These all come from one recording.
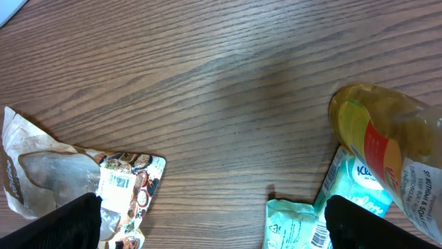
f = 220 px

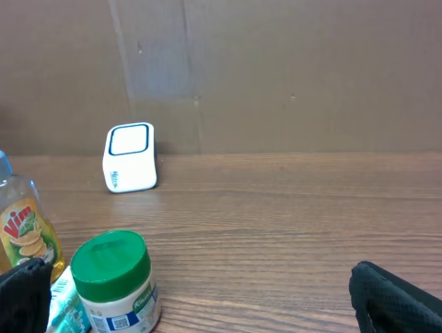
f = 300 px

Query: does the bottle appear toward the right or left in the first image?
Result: right
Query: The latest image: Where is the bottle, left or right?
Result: left
